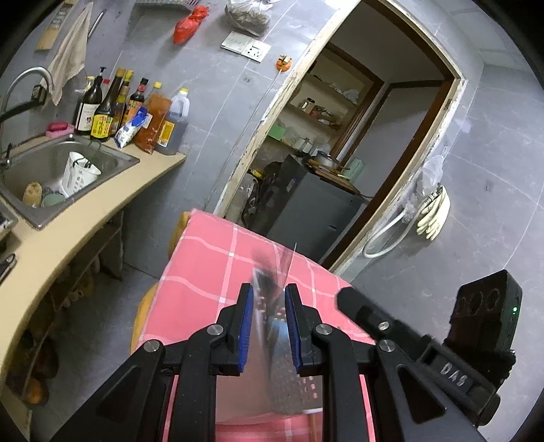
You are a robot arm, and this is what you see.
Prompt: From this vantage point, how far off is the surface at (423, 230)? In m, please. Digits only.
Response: 0.7

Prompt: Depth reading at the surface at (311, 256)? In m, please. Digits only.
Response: 1.5

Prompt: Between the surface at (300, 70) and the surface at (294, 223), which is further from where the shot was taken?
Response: surface at (294, 223)

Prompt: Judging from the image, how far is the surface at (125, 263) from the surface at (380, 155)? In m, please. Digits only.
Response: 1.9

